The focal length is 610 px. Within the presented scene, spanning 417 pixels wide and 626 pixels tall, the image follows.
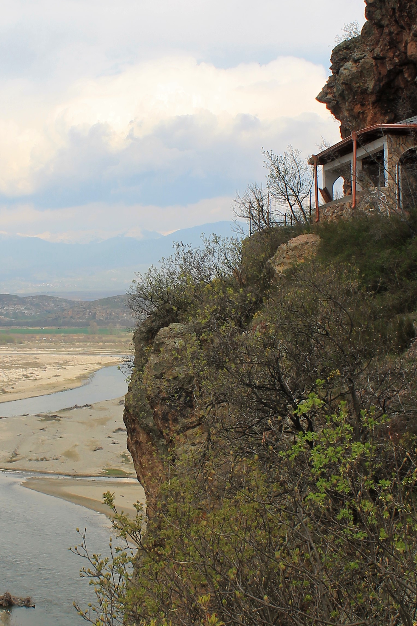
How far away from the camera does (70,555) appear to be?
27.0 metres

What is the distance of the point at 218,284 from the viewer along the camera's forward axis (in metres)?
18.0

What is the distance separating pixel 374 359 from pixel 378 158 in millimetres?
15999

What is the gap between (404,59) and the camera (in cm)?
2712

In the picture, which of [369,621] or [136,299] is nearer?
[369,621]

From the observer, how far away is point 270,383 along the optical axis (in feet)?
35.0

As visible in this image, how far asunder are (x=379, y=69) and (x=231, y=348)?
844 inches

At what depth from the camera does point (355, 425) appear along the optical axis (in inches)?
360

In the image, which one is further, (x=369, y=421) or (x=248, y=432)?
(x=248, y=432)

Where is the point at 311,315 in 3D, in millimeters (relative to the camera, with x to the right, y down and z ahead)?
(1905, 71, 11596)

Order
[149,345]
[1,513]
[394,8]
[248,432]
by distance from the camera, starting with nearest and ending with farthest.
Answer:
[248,432] < [149,345] < [394,8] < [1,513]

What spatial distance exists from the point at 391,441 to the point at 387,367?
2487mm

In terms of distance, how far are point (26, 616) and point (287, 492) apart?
695 inches

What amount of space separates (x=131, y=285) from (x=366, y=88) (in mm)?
14942

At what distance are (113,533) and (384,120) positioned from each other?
23023 millimetres

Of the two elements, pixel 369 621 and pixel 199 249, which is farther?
pixel 199 249

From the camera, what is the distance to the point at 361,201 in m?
22.0

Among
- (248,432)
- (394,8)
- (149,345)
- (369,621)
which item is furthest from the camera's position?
(394,8)

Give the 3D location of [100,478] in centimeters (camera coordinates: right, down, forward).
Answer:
(-721, 1100, 3949)

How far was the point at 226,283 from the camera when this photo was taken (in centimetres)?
1853

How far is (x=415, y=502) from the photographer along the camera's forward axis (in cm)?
906

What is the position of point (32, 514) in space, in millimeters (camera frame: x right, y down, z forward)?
(-9566, 10979, 31977)

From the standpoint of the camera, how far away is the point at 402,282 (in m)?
14.9
